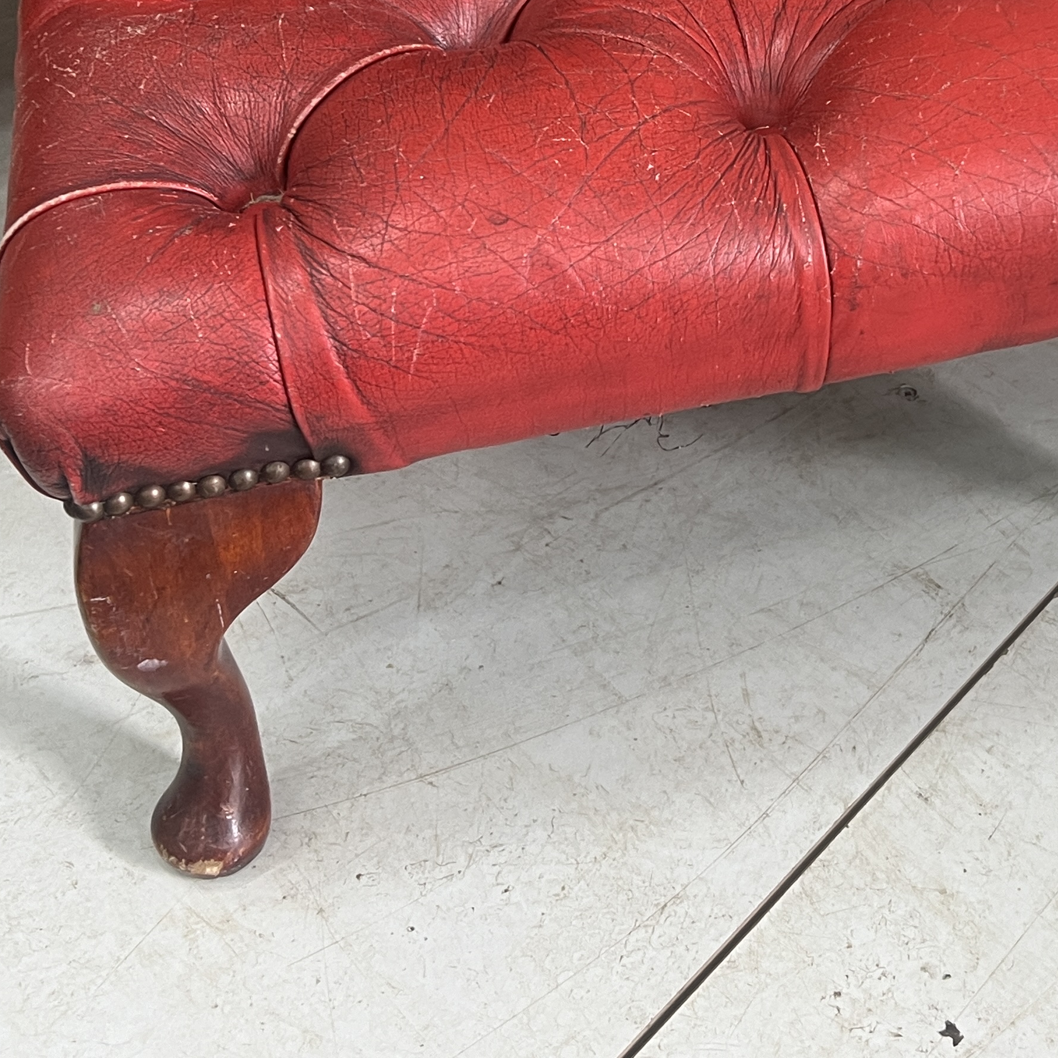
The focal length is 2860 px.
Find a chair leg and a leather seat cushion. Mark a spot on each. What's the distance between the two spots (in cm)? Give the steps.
Chair leg: at (184, 648), depth ≈ 120.1 cm
Leather seat cushion: at (685, 92), depth ≈ 119.6 cm
Gap in the image plane ≈ 31.5 cm
Depth gap = 120.1 − 119.6 = 0.5 cm
Straight-line distance = √(gap in the image plane² + depth gap²) = √(31.5² + 0.5²) = 31.5 cm
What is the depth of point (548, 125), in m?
1.17
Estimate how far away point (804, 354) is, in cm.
117.7
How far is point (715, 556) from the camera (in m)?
1.45
